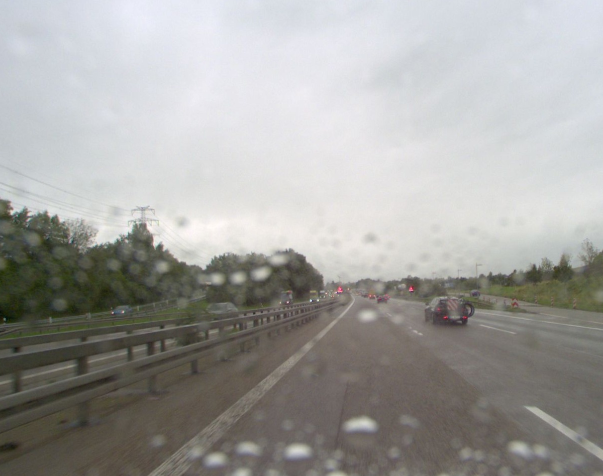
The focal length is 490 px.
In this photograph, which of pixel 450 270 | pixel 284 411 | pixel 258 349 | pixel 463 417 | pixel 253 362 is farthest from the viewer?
pixel 450 270

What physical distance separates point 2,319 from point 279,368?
152ft

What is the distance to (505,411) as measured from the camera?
580cm

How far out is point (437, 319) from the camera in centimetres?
2334

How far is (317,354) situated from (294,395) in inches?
222

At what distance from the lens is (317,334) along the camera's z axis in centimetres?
1949

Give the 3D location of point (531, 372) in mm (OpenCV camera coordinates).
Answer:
(4402, 2512, 8598)

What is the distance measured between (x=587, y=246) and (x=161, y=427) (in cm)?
8470

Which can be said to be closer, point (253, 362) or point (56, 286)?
point (253, 362)

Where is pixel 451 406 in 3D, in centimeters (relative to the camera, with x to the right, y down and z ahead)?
(205, 226, 622)

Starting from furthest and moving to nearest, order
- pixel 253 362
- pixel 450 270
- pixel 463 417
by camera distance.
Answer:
pixel 450 270 → pixel 253 362 → pixel 463 417

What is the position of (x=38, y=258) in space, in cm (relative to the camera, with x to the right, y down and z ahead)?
(-3372, 305, 6837)

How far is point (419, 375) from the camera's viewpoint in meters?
8.78

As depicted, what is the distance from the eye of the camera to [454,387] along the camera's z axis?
24.7 ft

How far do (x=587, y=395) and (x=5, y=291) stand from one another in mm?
60785

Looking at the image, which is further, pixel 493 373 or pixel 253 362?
pixel 253 362

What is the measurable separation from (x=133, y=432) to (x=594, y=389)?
6658 millimetres

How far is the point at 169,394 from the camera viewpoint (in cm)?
800

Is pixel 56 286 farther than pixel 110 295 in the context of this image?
No

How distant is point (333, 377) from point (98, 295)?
78320 mm

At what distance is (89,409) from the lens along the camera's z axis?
7.03m

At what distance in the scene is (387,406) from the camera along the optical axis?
6357mm

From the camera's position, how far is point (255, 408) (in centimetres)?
658
